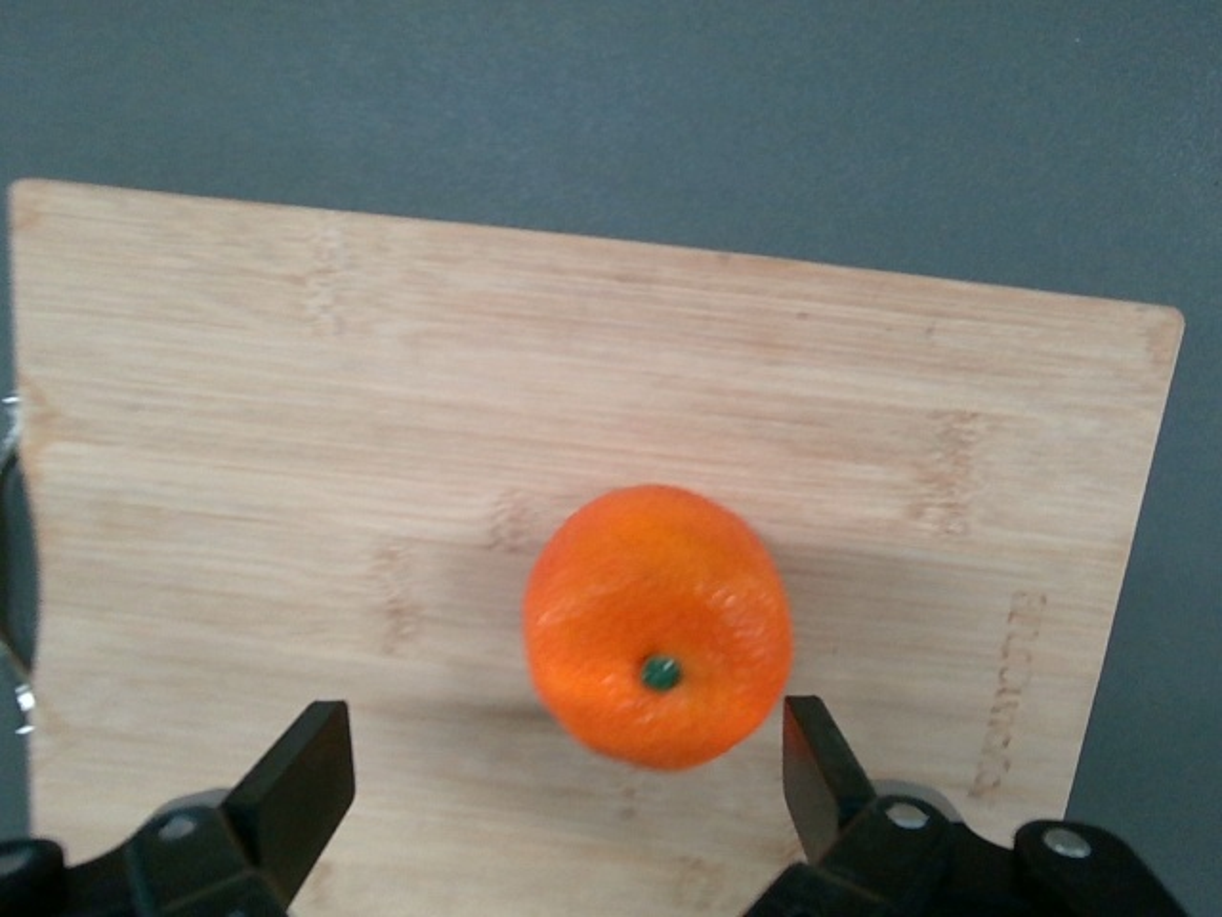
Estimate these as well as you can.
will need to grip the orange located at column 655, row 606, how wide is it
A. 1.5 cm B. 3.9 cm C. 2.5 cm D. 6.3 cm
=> D
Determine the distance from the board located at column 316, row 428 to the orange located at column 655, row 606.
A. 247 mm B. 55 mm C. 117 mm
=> C
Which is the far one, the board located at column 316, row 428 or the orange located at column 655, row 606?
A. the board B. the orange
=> A
